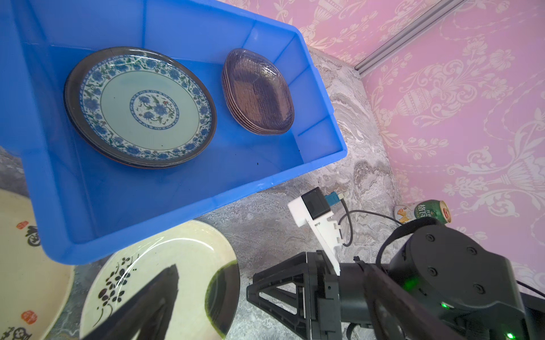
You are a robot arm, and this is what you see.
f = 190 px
Input: Give me the difference in range between the spot at pixel (410, 142) and the spot at pixel (294, 114), the first being farther. Roughly is fine.
Output: 0.26 metres.
Input: From this vantage point, how far off is the teal-patterned plate at (144, 108)? Roughly is fine.
Output: 0.24 metres.
Input: Would the green drink can at (425, 210) be farther from the viewpoint than the spot at pixel (97, 12)?
Output: Yes.
Input: Going by depth from the camera, is the spot at pixel (110, 14) the nearer one relative to the spot at pixel (362, 244)?
Output: Yes.
Input: From where this photo was taken, how far away is the spot at pixel (343, 29)? Roughly is fine.
Output: 0.57 metres.
Input: The spot at pixel (168, 258) — depth? Roughly is fine.
Output: 0.23 metres.
Input: How far does the spot at pixel (362, 244) sit from the teal-patterned plate at (144, 108)? Roughly is fine.
Output: 0.48 metres.
